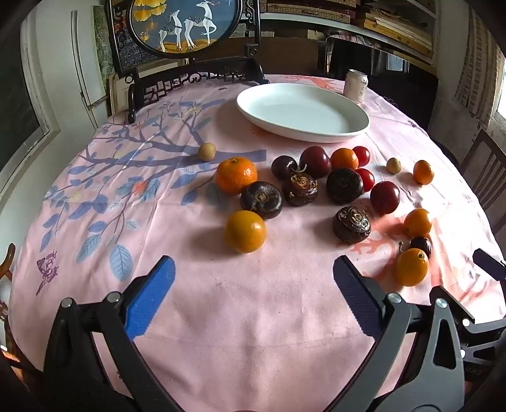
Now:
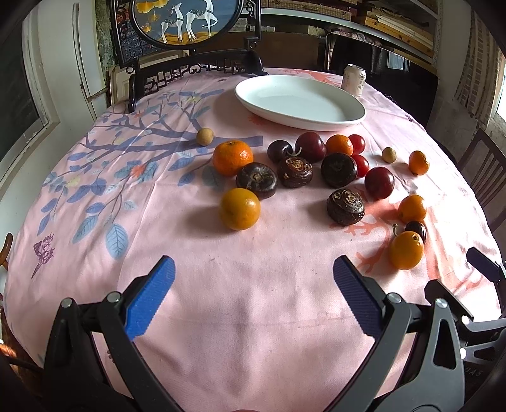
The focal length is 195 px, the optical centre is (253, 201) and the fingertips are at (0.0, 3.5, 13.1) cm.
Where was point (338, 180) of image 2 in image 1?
[344, 197]
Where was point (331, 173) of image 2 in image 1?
[337, 189]
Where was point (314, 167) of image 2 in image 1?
[319, 183]
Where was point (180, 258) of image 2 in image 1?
[186, 282]
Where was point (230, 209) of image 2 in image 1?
[235, 232]
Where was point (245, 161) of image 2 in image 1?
[250, 180]
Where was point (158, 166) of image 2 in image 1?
[160, 183]
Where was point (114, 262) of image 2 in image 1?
[120, 284]
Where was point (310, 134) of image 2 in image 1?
[314, 149]
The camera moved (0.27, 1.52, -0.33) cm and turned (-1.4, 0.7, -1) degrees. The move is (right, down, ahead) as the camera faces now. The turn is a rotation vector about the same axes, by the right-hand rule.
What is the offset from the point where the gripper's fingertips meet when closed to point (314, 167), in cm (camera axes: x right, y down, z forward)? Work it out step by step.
Match in image 1: (319, 183)
Lens distortion: small
With the camera's turn undone = (319, 183) rotated by (1.4, -0.7, 1) degrees = (317, 179)
Parallax in y = 179 - 167 = 12 px
Pixels from centre = 179 - 201 = -22 px
Depth = (focal length * move down - pixels from centre * move ahead) / parallax = (195 * 1.52 - (-22) * (-0.33)) / 12 = (296.4 - 7.26) / 12 = 289.14 / 12 = 24.1 cm
Right of the camera ≈ 7.9 cm
Down from the camera ≈ -4.3 cm
From the fingertips = (right, down, depth) - fingertips = (7.9, -4.3, 24.1) - (0.0, 3.5, 13.1) = (7.9, -7.8, 11.0) cm
Between the fingers? no
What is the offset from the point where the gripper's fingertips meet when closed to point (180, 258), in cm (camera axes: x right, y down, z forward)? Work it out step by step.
Match in image 1: (186, 282)
Lens distortion: too large to triangulate
Depth by eye ≈ 15.5 cm
Right of the camera ≈ -6.3 cm
Down from the camera ≈ 4.9 cm
From the fingertips = (right, down, depth) - fingertips = (-6.3, 4.9, 15.5) - (0.0, 3.5, 13.1) = (-6.3, 1.4, 2.4) cm
Between the fingers? no
